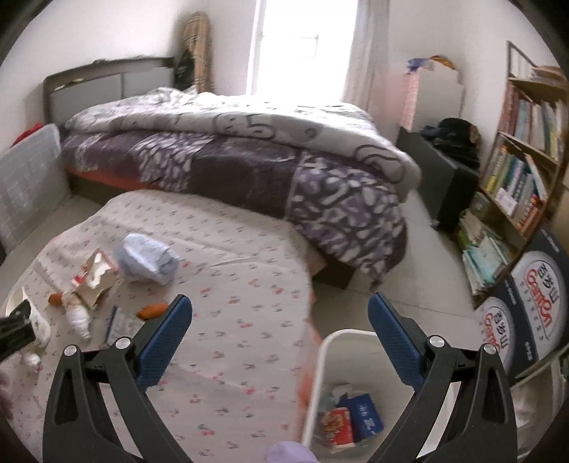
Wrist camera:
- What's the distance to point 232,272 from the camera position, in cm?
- About 33 centimeters
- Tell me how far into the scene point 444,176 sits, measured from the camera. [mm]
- About 884 millimeters
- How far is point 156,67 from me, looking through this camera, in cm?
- About 142 centimeters
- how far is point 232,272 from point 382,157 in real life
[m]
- About 0.45 meters
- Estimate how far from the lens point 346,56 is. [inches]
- About 65 inches
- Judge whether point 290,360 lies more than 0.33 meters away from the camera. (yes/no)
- No
